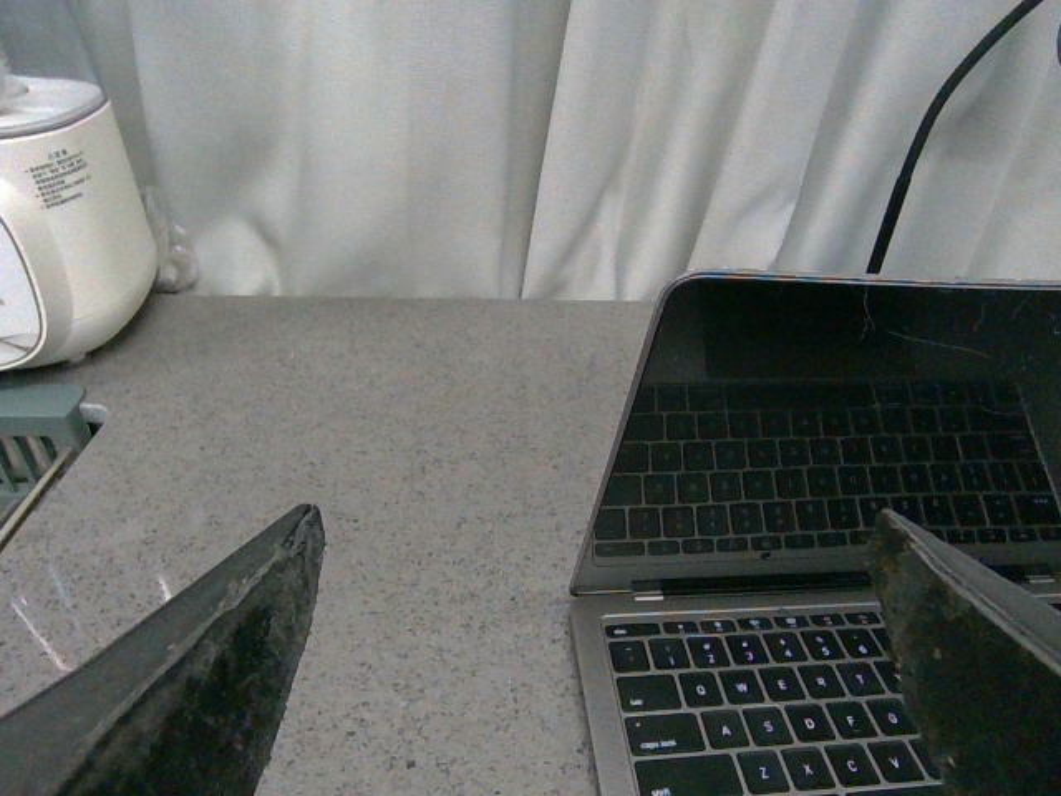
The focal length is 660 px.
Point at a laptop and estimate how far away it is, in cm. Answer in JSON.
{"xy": [796, 549], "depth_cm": 32.5}
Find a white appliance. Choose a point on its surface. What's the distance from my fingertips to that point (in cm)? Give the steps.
Where the fingertips would meet: at (597, 528), depth ≈ 10.2 cm
White appliance: at (58, 218), depth ≈ 43.9 cm
Ahead = object depth - fingertip depth = 43.9 - 10.2 = 33.7 cm
Right of the fingertips ≈ -32.7 cm
Down from the fingertips ≈ -14.6 cm
Total distance = √(ahead² + right² + down²) = √(33.7² + (-32.7)² + (-14.6)²) = 49.2 cm
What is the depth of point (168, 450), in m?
0.426
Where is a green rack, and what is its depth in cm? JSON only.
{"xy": [33, 438], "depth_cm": 45.8}
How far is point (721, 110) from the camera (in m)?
0.585
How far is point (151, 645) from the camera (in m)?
0.067
